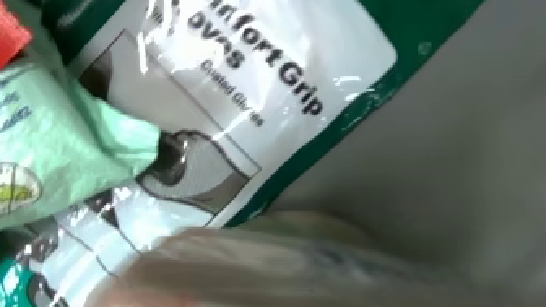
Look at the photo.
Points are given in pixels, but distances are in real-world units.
Prompt: what is distance between the point at (119, 70) and the point at (72, 119)
No need to be exact. Write numbers in words.
Response: Twenty-nine millimetres

Prompt: Can you tell how far the point at (72, 119) is from the camera? No need to be exact. Write numbers in words.
Response: One hundred nine millimetres

Prompt: I want to know how far the point at (47, 85) is from the camera. No need to be exact. Write numbers in words.
Response: One hundred eight millimetres

Prompt: what depth is the point at (465, 179) at
No need to be exact. Write numbers in words.
Response: One hundred forty-nine millimetres

Prompt: Would you say the point at (472, 65) sits under 300 millimetres away from the camera?
Response: Yes

